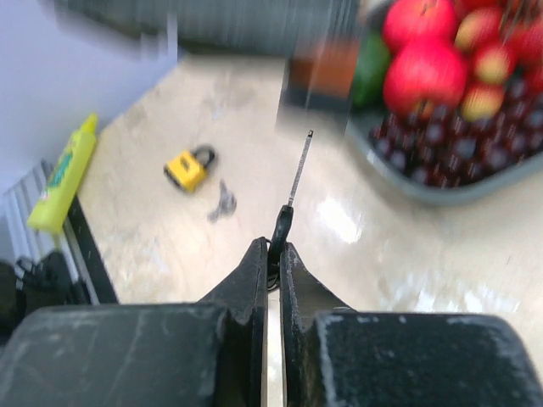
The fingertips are 8.2 inches off the table.
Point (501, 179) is 2.5 inches above the table.
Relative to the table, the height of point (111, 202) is 0.0 inches.
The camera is 13.5 inches above the table.
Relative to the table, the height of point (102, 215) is 0.0 inches.
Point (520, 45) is 2.4 inches above the table.
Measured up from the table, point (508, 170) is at 2.1 inches.
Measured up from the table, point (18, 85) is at 4.5 inches.
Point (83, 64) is 3.2 inches above the table.
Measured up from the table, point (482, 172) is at 1.9 inches.
